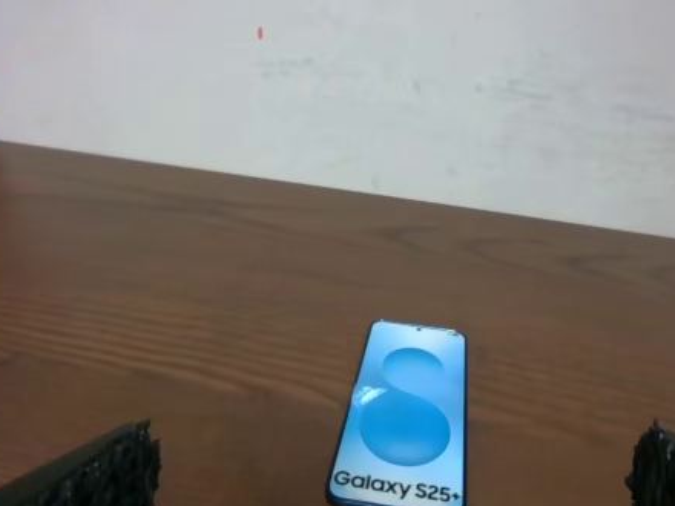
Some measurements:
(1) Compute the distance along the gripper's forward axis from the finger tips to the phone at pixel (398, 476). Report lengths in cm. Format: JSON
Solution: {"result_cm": 12.5}
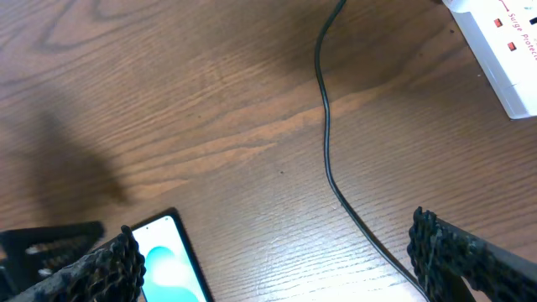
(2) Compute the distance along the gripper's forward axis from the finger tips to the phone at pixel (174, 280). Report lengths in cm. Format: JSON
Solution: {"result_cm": 14.0}
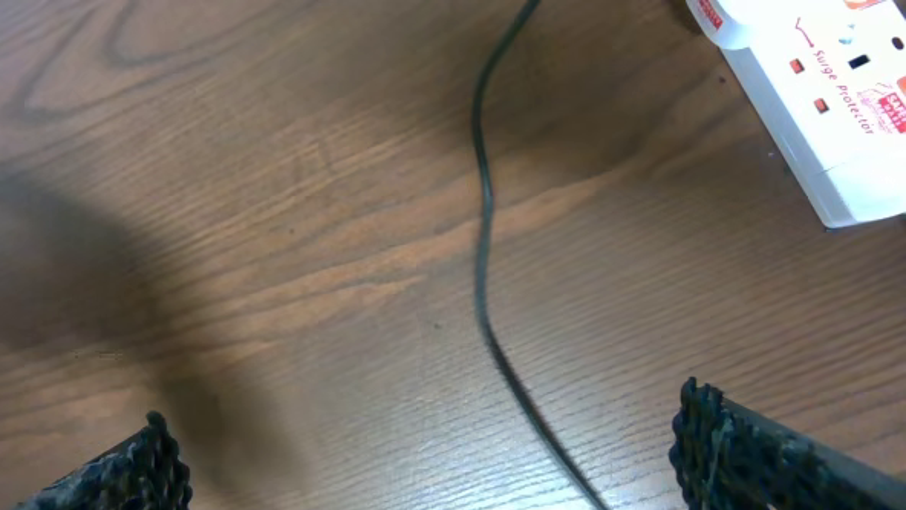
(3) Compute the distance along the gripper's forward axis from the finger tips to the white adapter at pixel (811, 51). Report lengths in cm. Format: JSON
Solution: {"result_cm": 18.9}
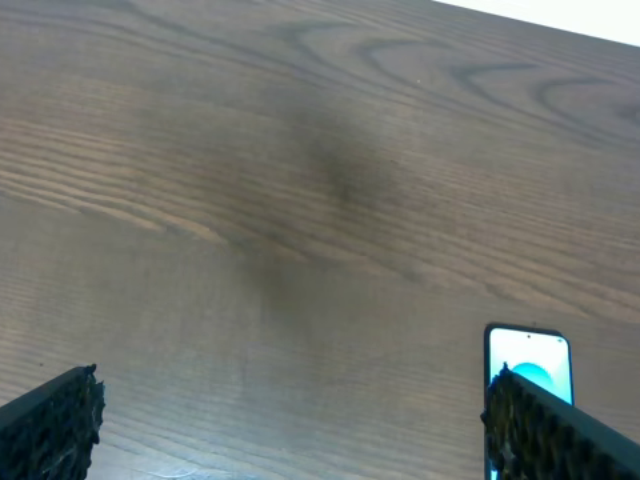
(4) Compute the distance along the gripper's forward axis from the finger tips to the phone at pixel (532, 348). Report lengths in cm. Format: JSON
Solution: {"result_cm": 22.8}
